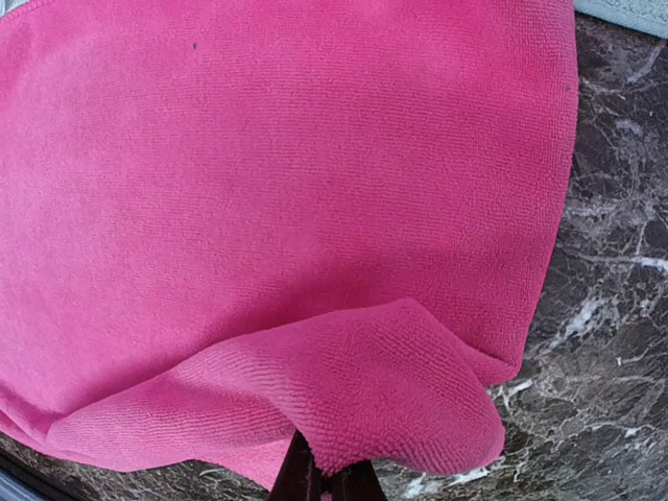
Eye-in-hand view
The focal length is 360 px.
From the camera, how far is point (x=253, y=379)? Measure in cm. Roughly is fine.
About 10 cm.
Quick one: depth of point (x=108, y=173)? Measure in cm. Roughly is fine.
About 12 cm.
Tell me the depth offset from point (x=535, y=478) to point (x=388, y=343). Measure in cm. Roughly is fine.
About -4 cm.
